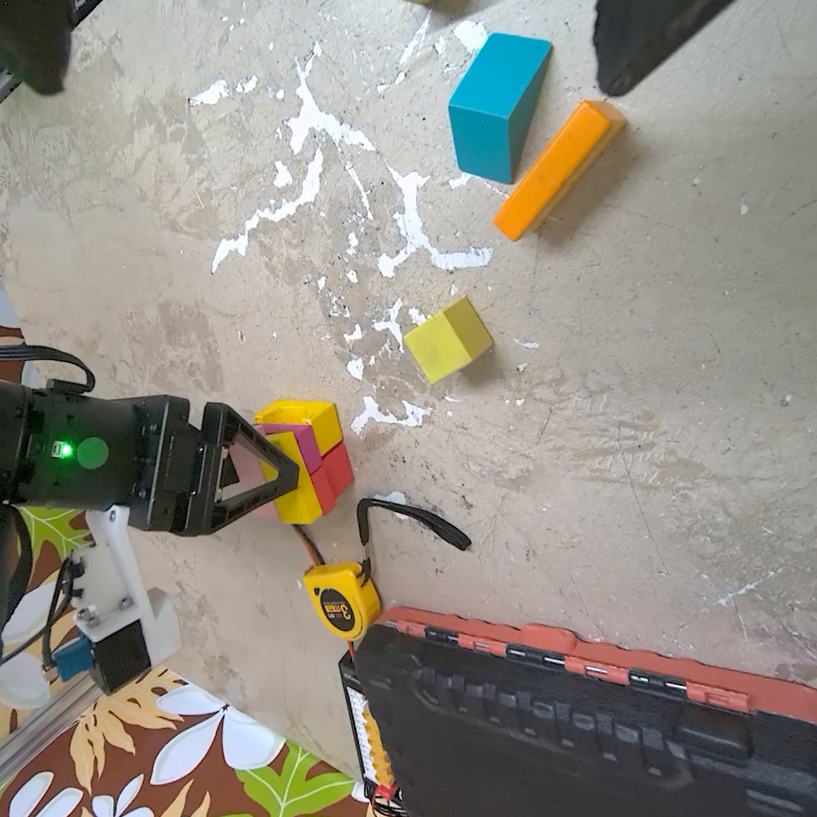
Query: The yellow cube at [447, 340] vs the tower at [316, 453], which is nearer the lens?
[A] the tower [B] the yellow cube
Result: B
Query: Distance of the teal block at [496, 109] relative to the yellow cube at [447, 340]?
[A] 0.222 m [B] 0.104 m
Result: B
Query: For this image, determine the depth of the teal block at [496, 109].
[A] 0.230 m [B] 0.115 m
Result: A
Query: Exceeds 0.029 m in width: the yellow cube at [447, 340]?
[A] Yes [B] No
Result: A
